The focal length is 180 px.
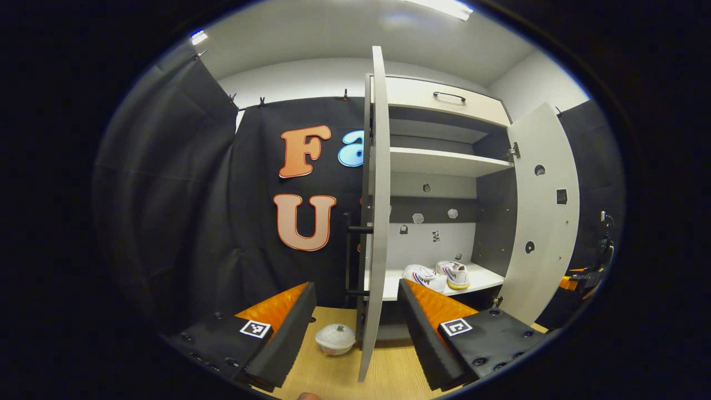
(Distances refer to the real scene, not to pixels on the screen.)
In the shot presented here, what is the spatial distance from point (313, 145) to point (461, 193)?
77.5cm

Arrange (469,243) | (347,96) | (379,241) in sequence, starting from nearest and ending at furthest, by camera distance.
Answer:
(379,241) → (469,243) → (347,96)

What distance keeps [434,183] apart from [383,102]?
2.024 ft

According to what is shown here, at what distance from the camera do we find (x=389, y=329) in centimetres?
51.1

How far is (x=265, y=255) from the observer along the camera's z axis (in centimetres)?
81.9

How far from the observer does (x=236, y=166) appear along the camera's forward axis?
30.45 inches

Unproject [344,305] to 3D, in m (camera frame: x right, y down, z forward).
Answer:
(-0.061, 0.648, 0.820)

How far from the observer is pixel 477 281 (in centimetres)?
44.7

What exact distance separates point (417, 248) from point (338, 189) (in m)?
0.474

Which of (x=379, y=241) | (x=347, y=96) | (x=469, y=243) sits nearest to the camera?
(x=379, y=241)

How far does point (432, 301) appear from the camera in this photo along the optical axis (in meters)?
0.097

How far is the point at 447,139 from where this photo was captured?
67.2 centimetres

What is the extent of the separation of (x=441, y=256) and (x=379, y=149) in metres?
0.716

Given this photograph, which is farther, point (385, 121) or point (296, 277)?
point (296, 277)

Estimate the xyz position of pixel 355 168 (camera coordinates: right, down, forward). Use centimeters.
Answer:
(0.3, -18.6, 84.6)

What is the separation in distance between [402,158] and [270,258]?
83.0cm

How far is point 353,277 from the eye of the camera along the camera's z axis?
0.821m

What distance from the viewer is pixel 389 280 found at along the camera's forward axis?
0.554 meters

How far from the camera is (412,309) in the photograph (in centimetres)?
9.2

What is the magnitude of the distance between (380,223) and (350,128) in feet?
2.749

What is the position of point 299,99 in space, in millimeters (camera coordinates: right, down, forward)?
(-359, -754, 930)

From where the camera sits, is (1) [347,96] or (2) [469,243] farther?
(1) [347,96]
